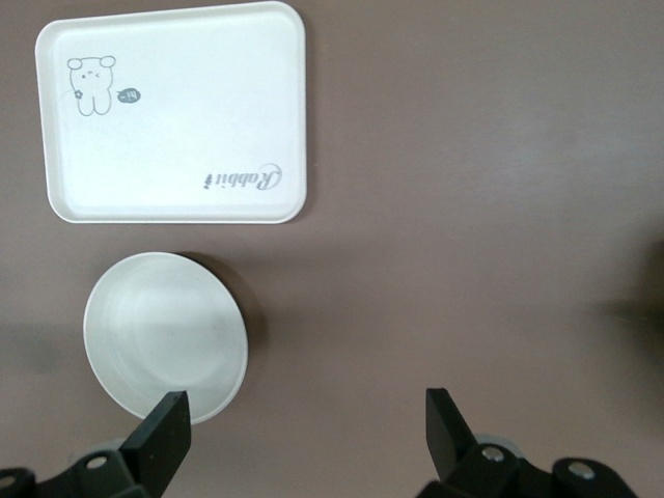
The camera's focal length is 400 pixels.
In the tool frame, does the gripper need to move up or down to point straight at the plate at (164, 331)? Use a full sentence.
In the gripper's own frame, the vertical direction toward the plate at (164, 331) is down.
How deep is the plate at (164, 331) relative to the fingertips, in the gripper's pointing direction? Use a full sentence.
The axial distance from the jaws to the plate at (164, 331) is 0.295 m.
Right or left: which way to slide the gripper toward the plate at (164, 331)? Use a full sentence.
Measured against the claw, the plate at (164, 331) lies left.
